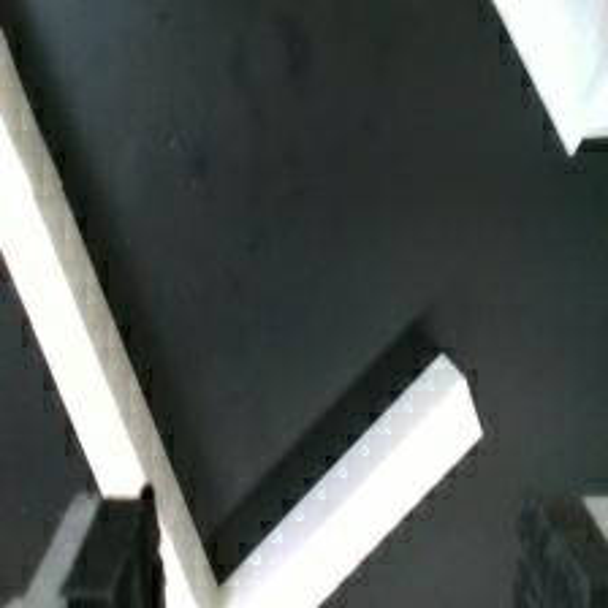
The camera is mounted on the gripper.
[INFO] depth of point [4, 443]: 23 cm.
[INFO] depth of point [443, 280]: 25 cm.
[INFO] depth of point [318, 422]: 25 cm.
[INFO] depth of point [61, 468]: 24 cm.
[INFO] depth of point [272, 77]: 23 cm.
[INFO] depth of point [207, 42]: 22 cm.
